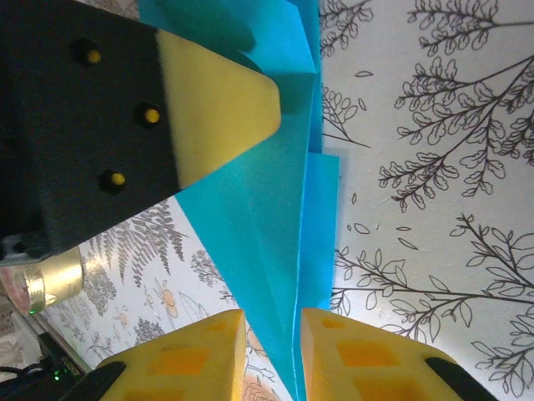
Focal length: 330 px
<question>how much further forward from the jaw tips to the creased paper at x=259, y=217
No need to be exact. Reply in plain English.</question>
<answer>About 0.04 meters, forward only.</answer>
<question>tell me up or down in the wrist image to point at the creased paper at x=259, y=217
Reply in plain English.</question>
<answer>Shift up, then it points at the creased paper at x=259, y=217.</answer>
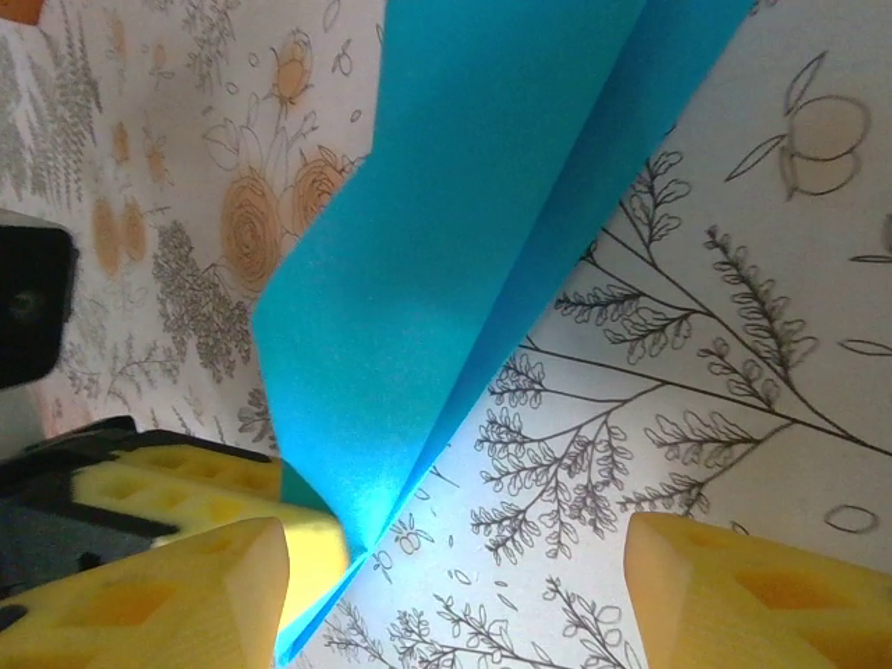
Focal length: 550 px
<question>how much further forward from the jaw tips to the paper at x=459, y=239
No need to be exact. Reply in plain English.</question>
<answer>About 0.03 meters, forward only.</answer>
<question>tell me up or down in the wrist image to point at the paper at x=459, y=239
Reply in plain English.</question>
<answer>Shift up, then it points at the paper at x=459, y=239.</answer>
